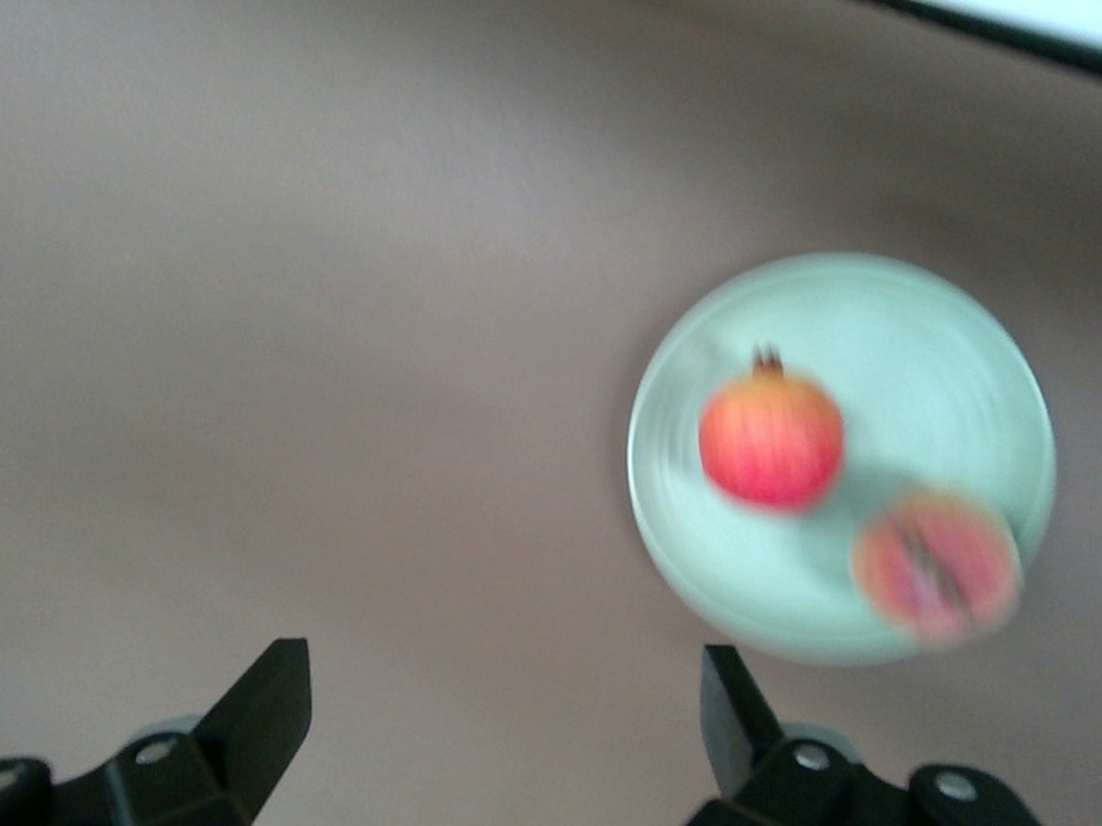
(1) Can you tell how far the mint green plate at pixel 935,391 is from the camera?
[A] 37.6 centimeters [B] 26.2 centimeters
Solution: A
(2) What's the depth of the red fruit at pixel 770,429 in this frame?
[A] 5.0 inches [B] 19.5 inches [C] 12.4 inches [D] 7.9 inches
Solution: C
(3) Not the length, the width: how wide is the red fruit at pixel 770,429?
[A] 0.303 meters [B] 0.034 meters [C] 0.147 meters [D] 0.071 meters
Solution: D
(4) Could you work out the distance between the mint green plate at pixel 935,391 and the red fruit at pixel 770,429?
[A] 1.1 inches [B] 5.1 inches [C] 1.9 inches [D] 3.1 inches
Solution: B
